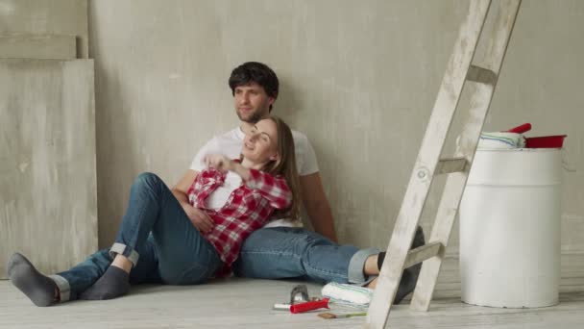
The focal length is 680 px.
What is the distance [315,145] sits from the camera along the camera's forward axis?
12.0ft

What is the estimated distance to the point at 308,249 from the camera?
114 inches

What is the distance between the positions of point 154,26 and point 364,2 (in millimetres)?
1120

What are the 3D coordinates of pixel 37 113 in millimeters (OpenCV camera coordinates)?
(-1207, -244, 3246)

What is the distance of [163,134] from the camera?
3.52 metres

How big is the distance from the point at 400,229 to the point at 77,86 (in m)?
1.93

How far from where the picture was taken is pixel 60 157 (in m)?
3.26

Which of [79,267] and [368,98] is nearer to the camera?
[79,267]

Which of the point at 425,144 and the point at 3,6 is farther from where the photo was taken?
the point at 3,6

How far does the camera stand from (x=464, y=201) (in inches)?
98.4

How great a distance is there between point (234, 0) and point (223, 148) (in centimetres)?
79

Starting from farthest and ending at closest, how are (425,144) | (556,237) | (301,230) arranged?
(301,230) → (556,237) → (425,144)

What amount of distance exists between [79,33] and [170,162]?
78 cm

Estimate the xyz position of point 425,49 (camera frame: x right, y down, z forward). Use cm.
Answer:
(73, -62, 372)

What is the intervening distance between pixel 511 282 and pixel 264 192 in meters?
1.14

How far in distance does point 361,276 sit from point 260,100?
117cm

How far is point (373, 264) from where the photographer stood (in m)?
2.59

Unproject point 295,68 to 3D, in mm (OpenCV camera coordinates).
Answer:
(18, -507, 3625)

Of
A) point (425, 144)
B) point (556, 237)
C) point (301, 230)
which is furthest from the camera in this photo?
point (301, 230)

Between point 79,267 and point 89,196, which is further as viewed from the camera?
point 89,196

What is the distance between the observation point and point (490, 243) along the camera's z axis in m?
2.40

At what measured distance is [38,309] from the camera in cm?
246

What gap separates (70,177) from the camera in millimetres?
3266
